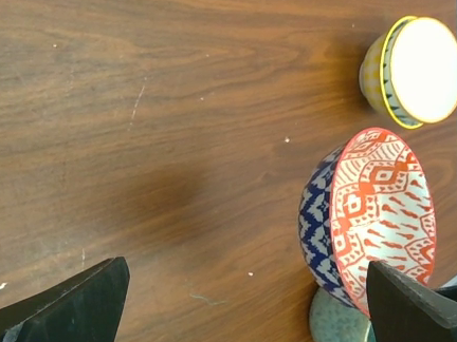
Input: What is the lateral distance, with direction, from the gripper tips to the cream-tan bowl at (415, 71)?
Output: Centering the tool tip on the cream-tan bowl at (415, 71) calls for a sideways translation of 0.165 m right.
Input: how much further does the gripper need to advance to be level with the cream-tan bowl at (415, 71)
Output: The forward offset of the cream-tan bowl at (415, 71) from the gripper's fingertips along the tool axis is 0.308 m.
